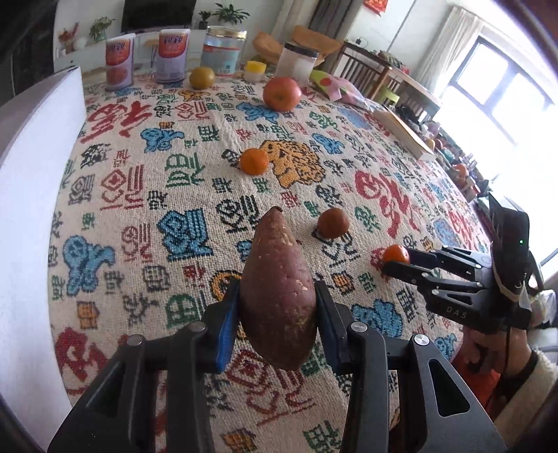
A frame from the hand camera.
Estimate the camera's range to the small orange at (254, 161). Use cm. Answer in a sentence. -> The distance between the camera and the small orange at (254, 161) comes out to 22.7 centimetres.
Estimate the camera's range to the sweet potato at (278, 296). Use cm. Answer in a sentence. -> The distance between the camera and the sweet potato at (278, 296) comes out to 9.5 centimetres.
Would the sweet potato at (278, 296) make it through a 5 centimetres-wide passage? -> Yes
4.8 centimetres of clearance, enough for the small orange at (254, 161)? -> Yes
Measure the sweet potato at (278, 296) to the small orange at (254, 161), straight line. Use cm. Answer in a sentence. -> The 3D distance between the sweet potato at (278, 296) and the small orange at (254, 161) comes to 17.2 centimetres.
